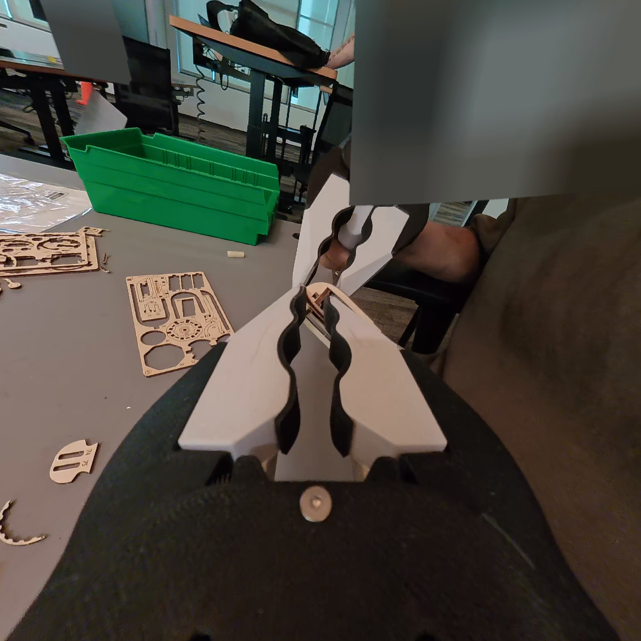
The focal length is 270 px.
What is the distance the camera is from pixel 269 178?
587mm

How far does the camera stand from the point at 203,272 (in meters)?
0.38

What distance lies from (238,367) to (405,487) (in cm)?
5.7

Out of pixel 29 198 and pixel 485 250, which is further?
pixel 29 198

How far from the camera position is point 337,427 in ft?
0.26

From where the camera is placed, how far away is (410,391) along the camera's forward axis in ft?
0.26

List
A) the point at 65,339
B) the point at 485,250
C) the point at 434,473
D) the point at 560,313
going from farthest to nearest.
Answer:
the point at 485,250 → the point at 65,339 → the point at 560,313 → the point at 434,473

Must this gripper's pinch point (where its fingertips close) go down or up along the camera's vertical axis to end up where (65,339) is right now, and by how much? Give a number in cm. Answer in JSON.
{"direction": "down", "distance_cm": 3.2}

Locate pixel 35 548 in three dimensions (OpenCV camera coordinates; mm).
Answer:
(-154, 123, 146)

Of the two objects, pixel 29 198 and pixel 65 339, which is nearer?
pixel 65 339

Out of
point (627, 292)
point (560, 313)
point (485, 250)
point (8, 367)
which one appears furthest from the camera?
point (485, 250)

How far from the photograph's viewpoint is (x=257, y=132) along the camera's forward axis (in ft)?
4.80

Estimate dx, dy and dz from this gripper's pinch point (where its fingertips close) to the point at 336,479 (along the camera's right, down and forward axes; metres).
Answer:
(0.012, 0.139, 0.058)

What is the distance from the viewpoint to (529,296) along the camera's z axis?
219 mm

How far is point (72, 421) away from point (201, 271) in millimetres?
238

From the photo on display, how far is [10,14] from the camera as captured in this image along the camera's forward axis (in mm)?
4239

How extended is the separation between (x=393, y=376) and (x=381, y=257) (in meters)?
0.11

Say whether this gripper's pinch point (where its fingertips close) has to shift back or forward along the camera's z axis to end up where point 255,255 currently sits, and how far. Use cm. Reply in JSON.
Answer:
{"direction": "forward", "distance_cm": 30.5}

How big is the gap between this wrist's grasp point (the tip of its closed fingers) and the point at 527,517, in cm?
12.0

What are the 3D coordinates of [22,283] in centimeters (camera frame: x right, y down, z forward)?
(-31.9, -3.9, 28.8)

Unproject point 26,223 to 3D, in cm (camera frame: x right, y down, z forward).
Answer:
(-40.8, -13.5, 37.3)

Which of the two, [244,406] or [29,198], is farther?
[29,198]

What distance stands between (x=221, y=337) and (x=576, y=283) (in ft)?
1.02

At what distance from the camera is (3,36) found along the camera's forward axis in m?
3.96

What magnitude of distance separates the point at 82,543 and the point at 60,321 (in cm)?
30.3

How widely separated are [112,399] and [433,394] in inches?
9.76

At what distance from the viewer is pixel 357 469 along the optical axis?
21.4 centimetres
